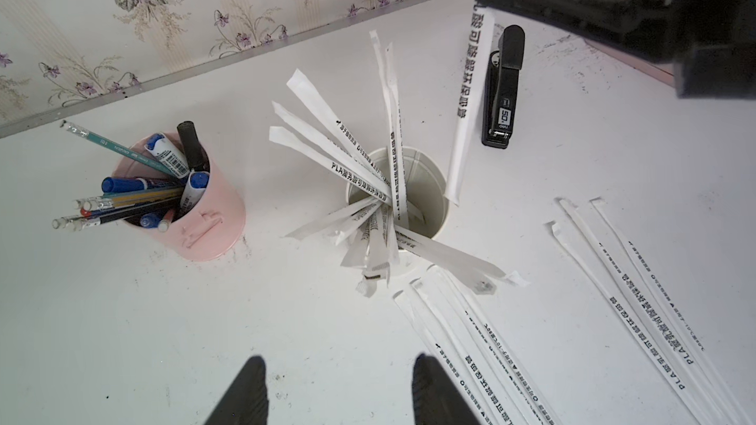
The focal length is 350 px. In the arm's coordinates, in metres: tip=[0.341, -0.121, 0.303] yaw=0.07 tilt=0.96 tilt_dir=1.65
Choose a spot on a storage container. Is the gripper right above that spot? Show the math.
Storage container: at (431, 184)
Spot straight below the gripper: (350, 373)
Offset right in the image ≈ 0.079 m
Offset up in the image ≈ 0.153 m
Image right, in the arm's axes = (cos(yaw), sin(yaw)) = (cos(0.07), sin(0.07)) = (0.998, 0.070)
Image up, in the arm's axes = (-sin(yaw), cos(yaw)) = (-0.070, 0.998)
Move = offset right × image right + offset up × image up = 0.079 × (0.998, 0.070) + 0.153 × (-0.070, 0.998) = (0.068, 0.158) m
Target = tip + move = (0.341, -0.121) + (0.068, 0.158) = (0.409, 0.037) m
Distance to move = √(0.068² + 0.158²) = 0.172 m
Lined up (within 0.02 m)? 0.172 ≥ 0.02, so no
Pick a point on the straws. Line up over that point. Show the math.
Straws: at (357, 179)
Spot straight below the gripper: (350, 373)
Offset right in the image ≈ 0.007 m
Offset up in the image ≈ 0.141 m
Image right, in the arm's axes = (cos(yaw), sin(yaw)) = (cos(0.07), sin(0.07)) = (0.998, 0.070)
Image up, in the arm's axes = (-sin(yaw), cos(yaw)) = (-0.070, 0.998)
Move = offset right × image right + offset up × image up = 0.007 × (0.998, 0.070) + 0.141 × (-0.070, 0.998) = (-0.003, 0.141) m
Target = tip + move = (0.341, -0.121) + (-0.003, 0.141) = (0.338, 0.020) m
Distance to move = √((-0.003)² + 0.141²) = 0.141 m
Lined up before the move (within 0.02 m)? 0.141 ≥ 0.02, so no
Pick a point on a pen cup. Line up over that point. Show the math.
Pen cup: at (215, 218)
Spot straight below the gripper: (350, 373)
Offset right in the image ≈ -0.130 m
Offset up in the image ≈ 0.124 m
Image right, in the arm's axes = (cos(yaw), sin(yaw)) = (cos(0.07), sin(0.07)) = (0.998, 0.070)
Image up, in the arm's axes = (-sin(yaw), cos(yaw)) = (-0.070, 0.998)
Move = offset right × image right + offset up × image up = -0.130 × (0.998, 0.070) + 0.124 × (-0.070, 0.998) = (-0.138, 0.115) m
Target = tip + move = (0.341, -0.121) + (-0.138, 0.115) = (0.203, -0.006) m
Distance to move = √((-0.138)² + 0.115²) = 0.180 m
Lined up before the move (within 0.02 m)? 0.180 ≥ 0.02, so no
